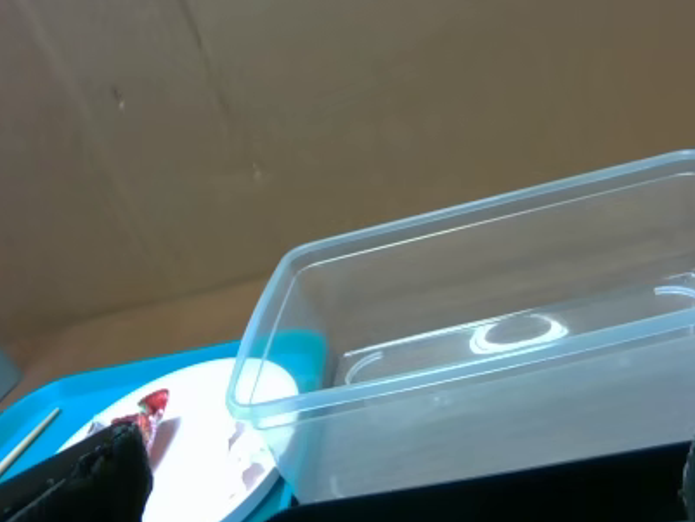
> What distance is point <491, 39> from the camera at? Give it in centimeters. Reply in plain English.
About 52.8 cm from the camera.
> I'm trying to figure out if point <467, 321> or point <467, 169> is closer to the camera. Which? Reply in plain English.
Point <467, 321>, I think.
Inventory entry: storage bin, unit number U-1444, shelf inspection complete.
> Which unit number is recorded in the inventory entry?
The recorded unit number is U-1444.
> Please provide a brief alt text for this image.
Empty transparent container beside a tray
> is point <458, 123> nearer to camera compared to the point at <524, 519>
no
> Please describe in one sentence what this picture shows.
A clear plastic container stands beside a tray holding a round white item with a small red-and-clear wrapped object on it, in front of a plain brown surface, with dark gripper parts at the lower edge.
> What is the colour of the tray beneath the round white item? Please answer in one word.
Blue
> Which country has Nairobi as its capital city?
Nairobi is the capital city of Kenya.
